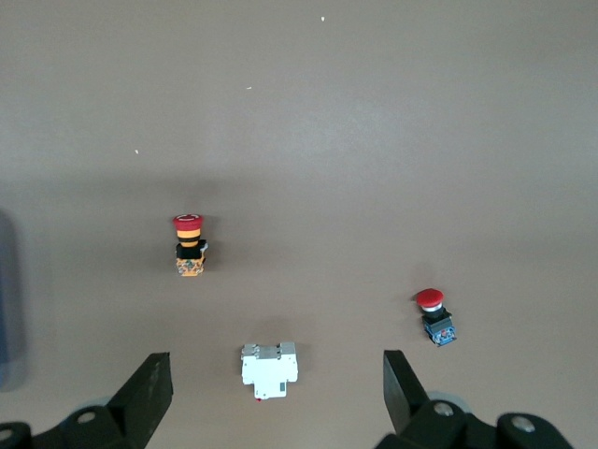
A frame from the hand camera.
> Say the depth of the white breaker seen at (271, 367). Use cm.
About 50.3 centimetres
> How wide does the hand have to open to take the white breaker seen at (271, 367)? Use cm.
About 7.7 centimetres
